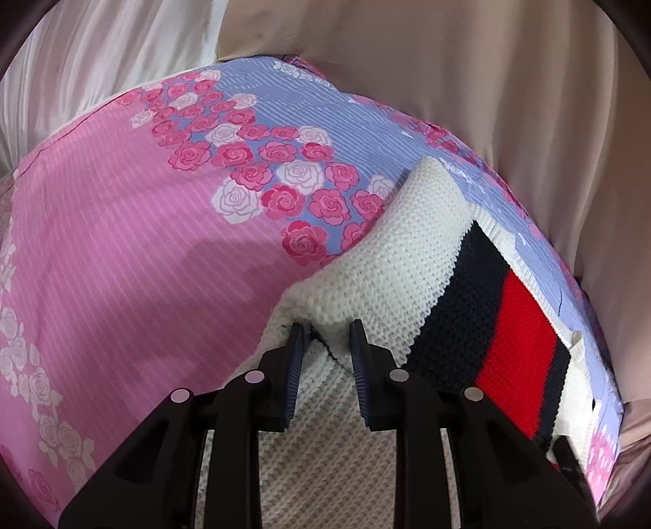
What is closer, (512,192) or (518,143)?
(518,143)

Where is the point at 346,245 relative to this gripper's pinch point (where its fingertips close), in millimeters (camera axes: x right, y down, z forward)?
(15, -51, 50)

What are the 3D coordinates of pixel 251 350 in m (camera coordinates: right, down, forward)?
(-0.041, 0.046, 0.127)

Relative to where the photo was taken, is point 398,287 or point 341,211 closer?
point 398,287

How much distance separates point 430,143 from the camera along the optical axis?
30.5 centimetres

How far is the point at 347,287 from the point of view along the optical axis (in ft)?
0.408

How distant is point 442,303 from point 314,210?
4.50 inches

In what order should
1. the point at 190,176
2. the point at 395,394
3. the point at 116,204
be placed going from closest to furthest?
1. the point at 395,394
2. the point at 116,204
3. the point at 190,176

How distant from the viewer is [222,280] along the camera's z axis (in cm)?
14.0

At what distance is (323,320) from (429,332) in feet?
0.202

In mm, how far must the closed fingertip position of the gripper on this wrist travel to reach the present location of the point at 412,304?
50

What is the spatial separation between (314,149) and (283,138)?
0.105ft

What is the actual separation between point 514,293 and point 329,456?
18.2cm

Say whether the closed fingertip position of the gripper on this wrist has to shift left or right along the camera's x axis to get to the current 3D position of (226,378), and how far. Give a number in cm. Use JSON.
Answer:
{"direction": "left", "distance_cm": 5.3}

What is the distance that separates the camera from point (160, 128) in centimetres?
18.1

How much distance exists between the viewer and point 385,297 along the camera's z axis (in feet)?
0.422

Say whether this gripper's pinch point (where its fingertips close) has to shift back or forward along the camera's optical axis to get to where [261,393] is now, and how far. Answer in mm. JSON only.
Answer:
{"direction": "back", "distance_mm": 57}

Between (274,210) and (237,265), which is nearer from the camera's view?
(237,265)

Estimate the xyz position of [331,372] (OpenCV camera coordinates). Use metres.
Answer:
(0.002, 0.052, 0.117)

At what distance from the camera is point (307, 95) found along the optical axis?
0.262 meters

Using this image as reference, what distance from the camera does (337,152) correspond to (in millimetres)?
225

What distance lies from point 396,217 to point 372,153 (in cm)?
12.0

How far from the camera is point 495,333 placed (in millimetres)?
140

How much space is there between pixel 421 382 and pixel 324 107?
0.296 m

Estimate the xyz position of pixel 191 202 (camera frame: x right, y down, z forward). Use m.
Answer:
(-0.098, -0.047, 0.158)

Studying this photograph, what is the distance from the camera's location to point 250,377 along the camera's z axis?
0.078m

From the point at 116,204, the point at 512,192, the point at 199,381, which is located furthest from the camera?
the point at 512,192
